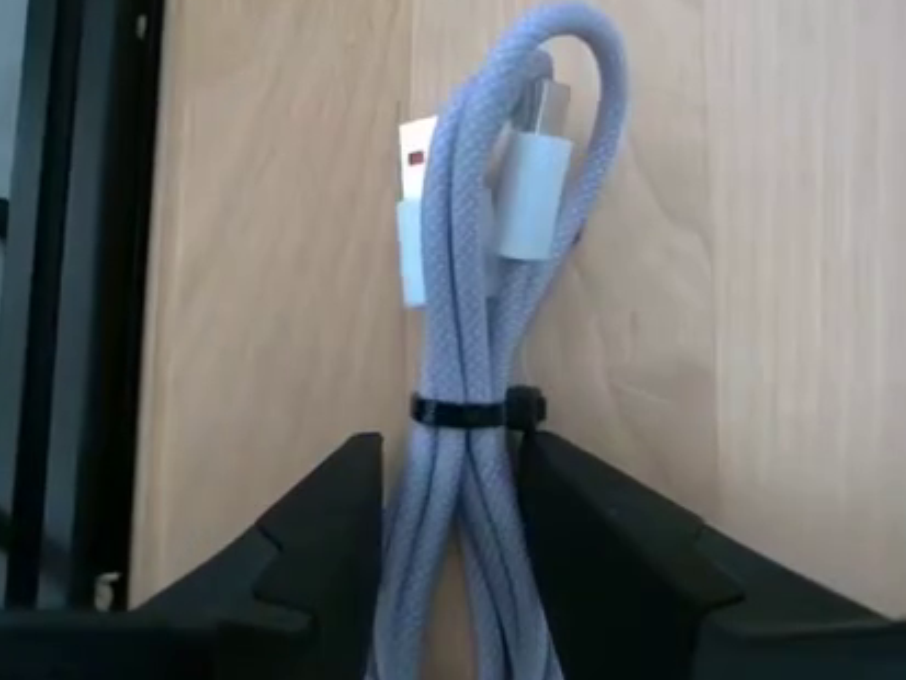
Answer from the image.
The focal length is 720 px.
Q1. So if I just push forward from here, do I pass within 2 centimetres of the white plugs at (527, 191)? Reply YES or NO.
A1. NO

